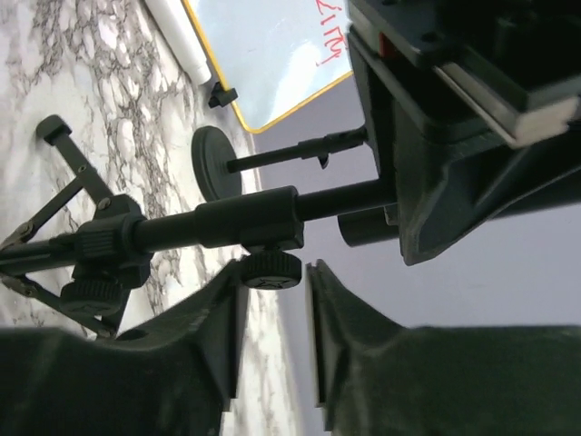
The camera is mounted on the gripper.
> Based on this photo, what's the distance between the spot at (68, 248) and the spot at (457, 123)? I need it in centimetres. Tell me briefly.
It's about 14.9 cm.
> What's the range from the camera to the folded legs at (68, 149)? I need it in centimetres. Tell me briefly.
The folded legs at (68, 149) sits about 19.1 cm away.
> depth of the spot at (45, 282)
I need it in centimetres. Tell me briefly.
Looks like 20.2 cm.
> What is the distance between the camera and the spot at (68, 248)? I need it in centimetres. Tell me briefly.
14.5 cm, roughly.
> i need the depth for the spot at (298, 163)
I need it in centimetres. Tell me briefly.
Maybe 65.3 cm.
